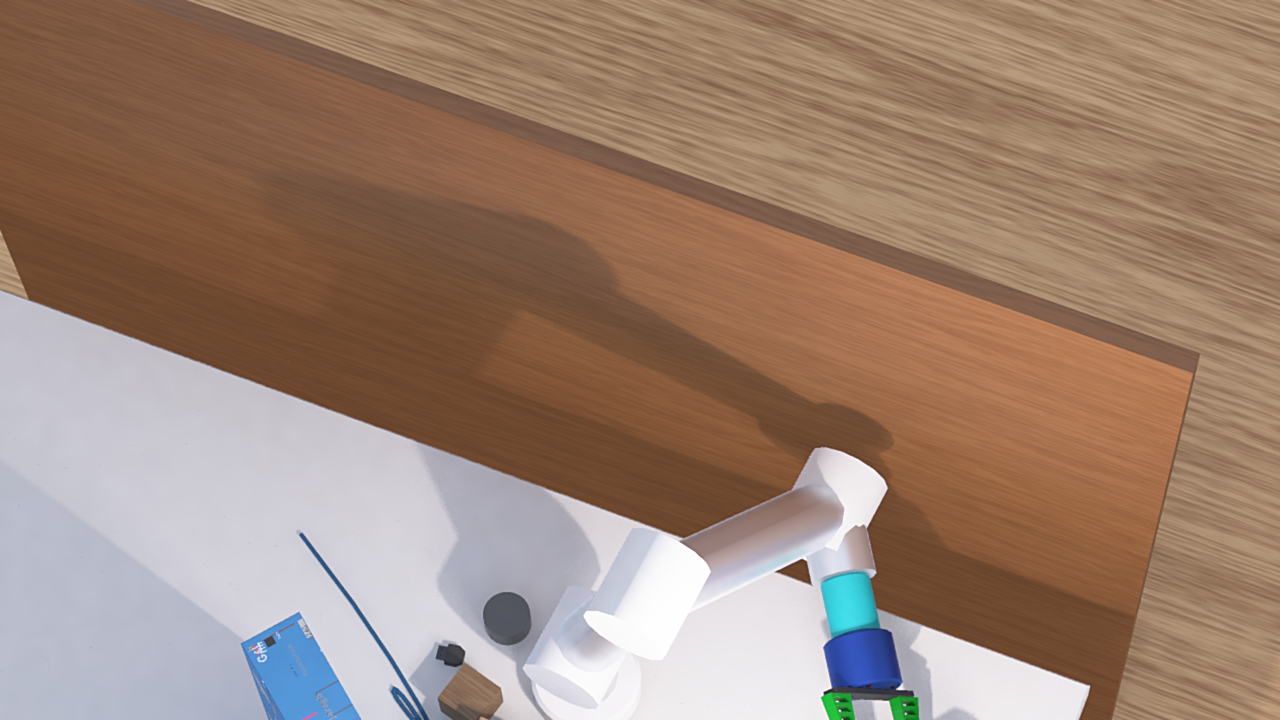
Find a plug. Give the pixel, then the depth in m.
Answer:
[451, 655], 4.080 m

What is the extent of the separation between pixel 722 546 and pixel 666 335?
34.0 centimetres

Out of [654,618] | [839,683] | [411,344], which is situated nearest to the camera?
[654,618]

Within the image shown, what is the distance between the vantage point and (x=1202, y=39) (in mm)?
5103

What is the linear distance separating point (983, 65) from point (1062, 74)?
96 millimetres

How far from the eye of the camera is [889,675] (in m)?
3.929

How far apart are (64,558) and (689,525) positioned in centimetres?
73.3

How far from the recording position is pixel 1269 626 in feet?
15.800

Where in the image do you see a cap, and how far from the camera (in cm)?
(507,618), 407.4 cm

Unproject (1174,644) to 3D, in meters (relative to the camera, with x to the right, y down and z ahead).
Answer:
(0.609, 0.324, 4.811)

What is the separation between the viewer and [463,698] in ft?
13.212

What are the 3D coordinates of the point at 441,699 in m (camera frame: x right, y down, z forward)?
(-0.189, 0.324, 4.027)

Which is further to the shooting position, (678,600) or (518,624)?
(518,624)

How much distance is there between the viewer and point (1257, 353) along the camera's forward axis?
4945 millimetres

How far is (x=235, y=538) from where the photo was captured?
13.591 ft

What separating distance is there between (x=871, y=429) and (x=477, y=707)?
0.464m

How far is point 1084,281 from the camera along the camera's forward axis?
498.6cm

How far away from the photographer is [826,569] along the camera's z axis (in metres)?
3.962
